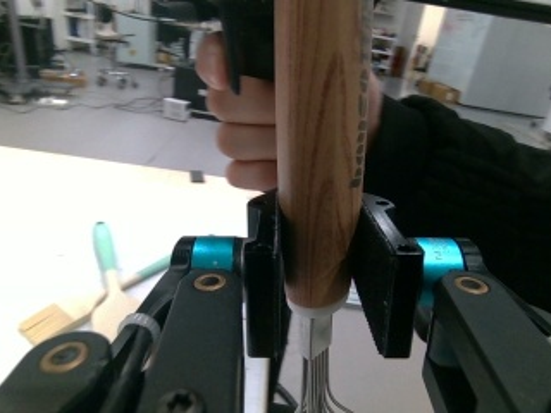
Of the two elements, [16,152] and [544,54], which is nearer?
[16,152]

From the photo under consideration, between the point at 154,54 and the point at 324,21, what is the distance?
4909 millimetres

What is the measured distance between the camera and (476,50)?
170.69 inches

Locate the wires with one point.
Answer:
(314,379)

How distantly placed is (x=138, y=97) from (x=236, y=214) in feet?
11.09

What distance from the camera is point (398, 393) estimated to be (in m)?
0.29

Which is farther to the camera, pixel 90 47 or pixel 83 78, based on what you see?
pixel 90 47

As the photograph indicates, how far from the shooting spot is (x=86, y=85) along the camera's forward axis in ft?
11.63

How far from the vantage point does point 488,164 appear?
0.835 ft

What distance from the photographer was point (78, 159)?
22.83 inches

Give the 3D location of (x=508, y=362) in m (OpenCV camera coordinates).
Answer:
(0.033, 0.022, 0.052)

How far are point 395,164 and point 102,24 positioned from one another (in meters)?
4.91

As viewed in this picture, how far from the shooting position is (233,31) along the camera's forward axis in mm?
133

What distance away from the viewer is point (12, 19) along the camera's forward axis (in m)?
2.81

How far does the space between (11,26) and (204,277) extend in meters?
3.65

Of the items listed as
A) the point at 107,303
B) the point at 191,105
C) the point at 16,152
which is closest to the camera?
the point at 107,303

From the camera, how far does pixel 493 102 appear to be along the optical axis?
14.711 feet

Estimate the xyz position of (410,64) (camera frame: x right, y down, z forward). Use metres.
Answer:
(1.675, -1.760, 4.585)
